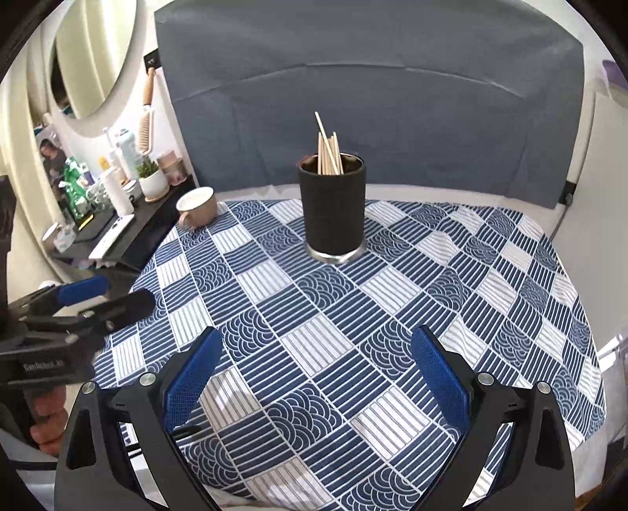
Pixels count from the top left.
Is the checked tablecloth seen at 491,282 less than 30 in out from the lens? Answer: yes
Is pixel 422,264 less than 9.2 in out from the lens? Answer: no
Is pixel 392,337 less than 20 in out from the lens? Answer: yes
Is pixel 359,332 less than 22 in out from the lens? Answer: yes
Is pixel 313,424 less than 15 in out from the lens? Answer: yes
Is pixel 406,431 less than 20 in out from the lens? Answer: yes
